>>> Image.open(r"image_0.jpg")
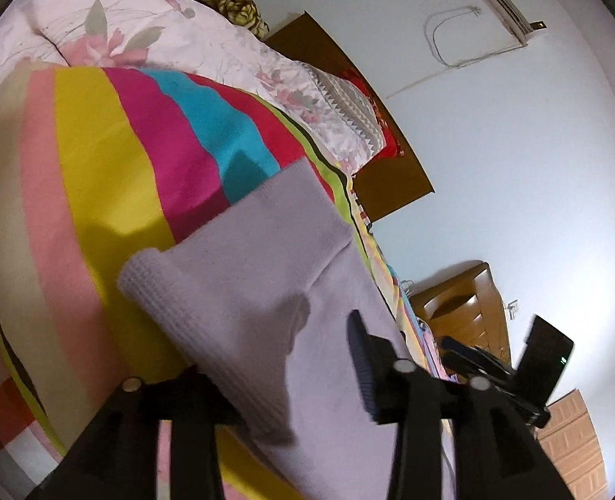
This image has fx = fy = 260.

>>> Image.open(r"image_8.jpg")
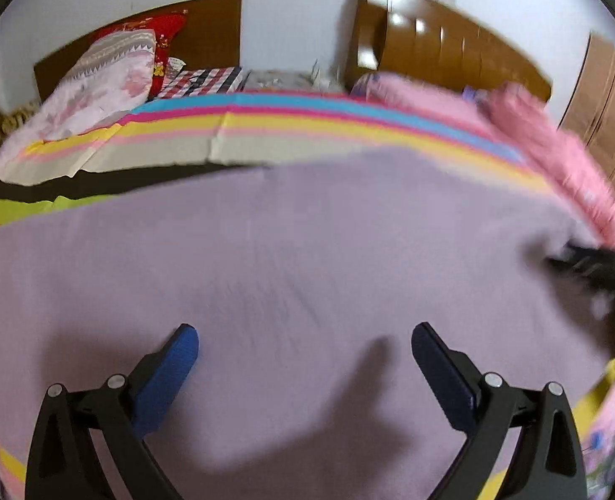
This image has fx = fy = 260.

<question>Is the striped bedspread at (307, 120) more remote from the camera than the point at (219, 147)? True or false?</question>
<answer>True.</answer>
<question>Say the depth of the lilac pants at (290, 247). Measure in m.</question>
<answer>0.16m.</answer>
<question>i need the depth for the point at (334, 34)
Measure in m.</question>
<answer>1.09m.</answer>
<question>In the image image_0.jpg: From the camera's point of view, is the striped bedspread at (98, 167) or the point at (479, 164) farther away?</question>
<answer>The point at (479, 164).</answer>
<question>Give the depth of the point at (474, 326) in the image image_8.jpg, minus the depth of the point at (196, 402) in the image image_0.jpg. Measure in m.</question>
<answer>0.08m.</answer>
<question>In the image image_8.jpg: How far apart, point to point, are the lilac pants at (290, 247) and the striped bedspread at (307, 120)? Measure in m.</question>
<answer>0.23m.</answer>
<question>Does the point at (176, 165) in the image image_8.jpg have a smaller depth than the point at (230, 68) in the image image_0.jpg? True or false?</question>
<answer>True.</answer>
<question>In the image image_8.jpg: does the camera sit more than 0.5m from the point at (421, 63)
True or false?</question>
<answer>True.</answer>
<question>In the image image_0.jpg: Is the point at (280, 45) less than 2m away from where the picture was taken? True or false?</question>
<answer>True.</answer>
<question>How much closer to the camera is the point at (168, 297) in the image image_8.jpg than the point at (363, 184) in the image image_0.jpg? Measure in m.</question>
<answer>1.44m.</answer>
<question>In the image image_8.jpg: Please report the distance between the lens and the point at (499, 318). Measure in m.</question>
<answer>0.15m.</answer>
